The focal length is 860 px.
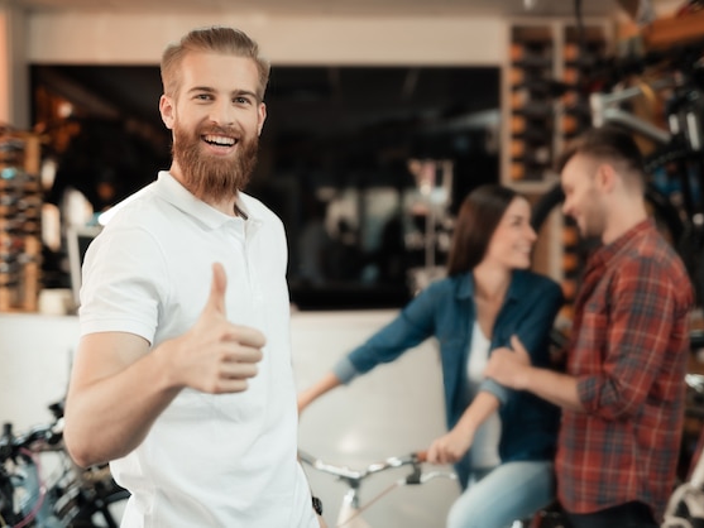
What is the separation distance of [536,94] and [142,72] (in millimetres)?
2348

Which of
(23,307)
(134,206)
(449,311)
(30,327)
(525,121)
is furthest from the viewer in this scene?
(525,121)

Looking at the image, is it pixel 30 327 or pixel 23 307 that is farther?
pixel 23 307

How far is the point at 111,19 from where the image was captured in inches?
203

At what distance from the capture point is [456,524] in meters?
2.09

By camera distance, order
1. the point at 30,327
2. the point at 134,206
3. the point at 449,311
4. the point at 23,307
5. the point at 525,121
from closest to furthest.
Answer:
1. the point at 134,206
2. the point at 449,311
3. the point at 30,327
4. the point at 23,307
5. the point at 525,121

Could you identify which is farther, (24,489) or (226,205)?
(24,489)

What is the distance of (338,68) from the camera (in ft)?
17.5

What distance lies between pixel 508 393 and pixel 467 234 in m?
0.46

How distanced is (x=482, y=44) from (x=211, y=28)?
4489 mm

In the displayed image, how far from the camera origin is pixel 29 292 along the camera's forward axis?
162 inches

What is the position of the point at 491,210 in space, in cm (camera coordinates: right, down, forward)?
(37, -14, 228)

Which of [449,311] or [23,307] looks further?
[23,307]

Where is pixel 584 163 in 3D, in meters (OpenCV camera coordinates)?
(0.56, -0.24, 2.09)

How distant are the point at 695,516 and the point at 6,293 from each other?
3092 mm

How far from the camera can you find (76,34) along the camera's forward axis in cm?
516

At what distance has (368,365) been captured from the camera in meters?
2.18

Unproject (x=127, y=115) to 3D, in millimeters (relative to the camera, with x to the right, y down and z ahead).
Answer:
(-1382, -912, 5300)

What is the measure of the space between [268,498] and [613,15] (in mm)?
4813

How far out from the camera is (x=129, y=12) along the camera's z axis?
5132 mm

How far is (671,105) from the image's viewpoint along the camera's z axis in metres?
3.35

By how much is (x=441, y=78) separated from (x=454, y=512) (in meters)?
3.77

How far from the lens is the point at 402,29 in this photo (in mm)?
5284
